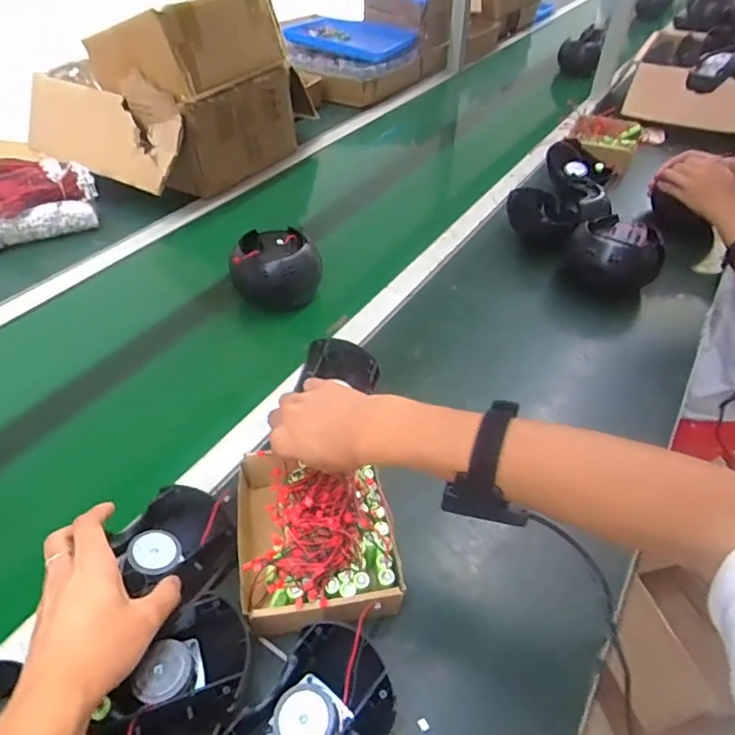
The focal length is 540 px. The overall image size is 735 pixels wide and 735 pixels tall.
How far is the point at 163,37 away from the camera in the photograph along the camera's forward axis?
2.811 feet

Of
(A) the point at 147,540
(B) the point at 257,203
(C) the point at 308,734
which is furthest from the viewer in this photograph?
(B) the point at 257,203

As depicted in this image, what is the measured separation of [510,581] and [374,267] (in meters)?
1.496

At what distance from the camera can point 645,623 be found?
89.8cm

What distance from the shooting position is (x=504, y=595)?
529 mm

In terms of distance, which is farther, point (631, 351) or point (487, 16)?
point (487, 16)

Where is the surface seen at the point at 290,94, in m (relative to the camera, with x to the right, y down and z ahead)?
(-0.164, -0.582, 1.139)

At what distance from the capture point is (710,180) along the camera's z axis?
0.883 meters

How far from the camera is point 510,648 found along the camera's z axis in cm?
52.9

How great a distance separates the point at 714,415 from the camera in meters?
1.016

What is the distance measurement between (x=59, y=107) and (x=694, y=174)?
1163mm

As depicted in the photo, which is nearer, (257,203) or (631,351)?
(631,351)

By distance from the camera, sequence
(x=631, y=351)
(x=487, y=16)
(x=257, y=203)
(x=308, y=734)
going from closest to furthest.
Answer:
(x=308, y=734)
(x=631, y=351)
(x=257, y=203)
(x=487, y=16)

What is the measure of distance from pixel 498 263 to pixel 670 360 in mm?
293

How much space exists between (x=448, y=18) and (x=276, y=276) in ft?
4.196

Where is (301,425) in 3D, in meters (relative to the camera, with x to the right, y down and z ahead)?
(-0.056, 0.050, 0.459)

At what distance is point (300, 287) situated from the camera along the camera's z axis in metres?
0.770

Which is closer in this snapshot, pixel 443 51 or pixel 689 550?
pixel 689 550

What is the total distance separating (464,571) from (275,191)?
90.0 cm

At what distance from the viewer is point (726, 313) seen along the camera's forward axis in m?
0.942

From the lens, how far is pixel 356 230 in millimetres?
1861

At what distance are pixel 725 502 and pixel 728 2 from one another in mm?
2681

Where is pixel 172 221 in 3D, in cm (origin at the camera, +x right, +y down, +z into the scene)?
(-35.2, -26.3, 96.5)
